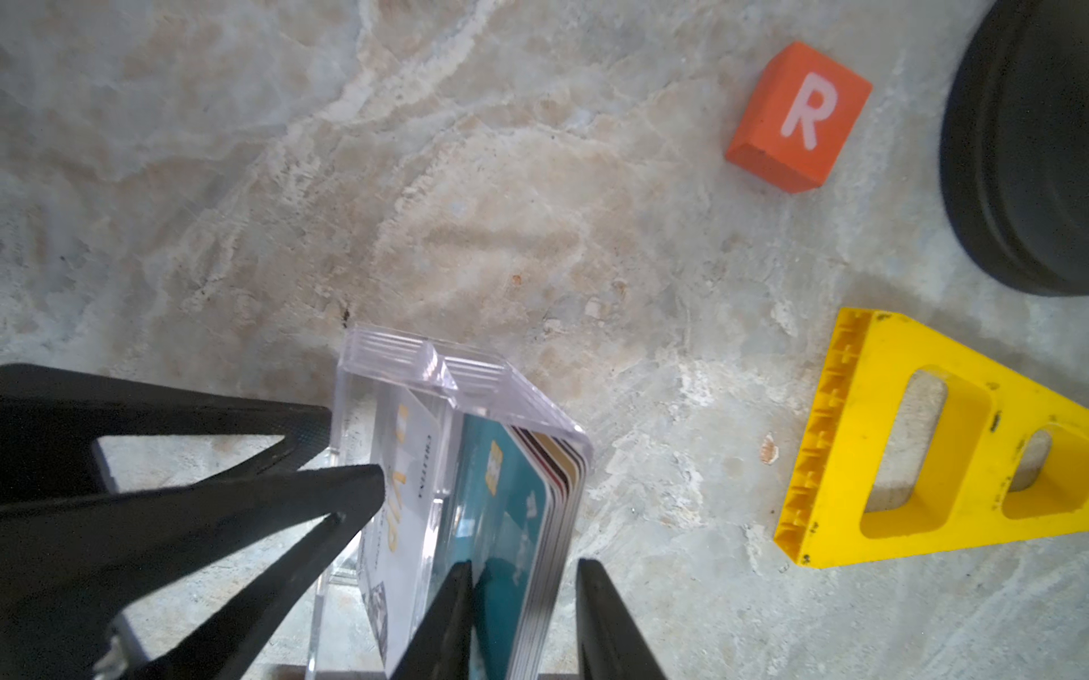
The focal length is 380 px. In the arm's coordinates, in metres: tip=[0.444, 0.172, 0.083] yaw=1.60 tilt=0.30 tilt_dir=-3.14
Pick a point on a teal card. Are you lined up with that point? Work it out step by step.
Teal card: at (513, 511)
Going straight down, the gripper lands at: (521, 584)
Gap right in the image ~ -0.001 m
Gap up in the image ~ 0.021 m
Image right, in the arm's axes = (cos(yaw), sin(yaw)) = (cos(1.60), sin(1.60)) = (-0.029, 1.000)
Image up, in the arm's axes = (-sin(yaw), cos(yaw)) = (-1.000, -0.029)
Move = gap right * image right + gap up * image up = -0.001 * (-0.029, 1.000) + 0.021 * (-1.000, -0.029) = (-0.021, -0.002) m
New position = tip + move = (0.444, 0.172) + (-0.021, -0.002) = (0.423, 0.170) m
Distance to move = sqrt((-0.021)**2 + (-0.002)**2) = 0.021 m
Lined up (within 0.02 m)? 0.021 >= 0.02, so no
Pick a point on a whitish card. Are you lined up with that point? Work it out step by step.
Whitish card: at (407, 471)
Going straight down, the gripper lands at: (521, 584)
Gap right in the image ~ -0.035 m
Gap up in the image ~ 0.016 m
Image right, in the arm's axes = (cos(yaw), sin(yaw)) = (cos(1.60), sin(1.60)) = (-0.029, 1.000)
Image up, in the arm's axes = (-sin(yaw), cos(yaw)) = (-1.000, -0.029)
Move = gap right * image right + gap up * image up = -0.035 * (-0.029, 1.000) + 0.016 * (-1.000, -0.029) = (-0.015, -0.035) m
New position = tip + move = (0.444, 0.172) + (-0.015, -0.035) = (0.429, 0.137) m
Distance to move = sqrt((-0.015)**2 + (-0.035)**2) = 0.038 m
Lined up (within 0.02 m)? 0.038 >= 0.02, so no
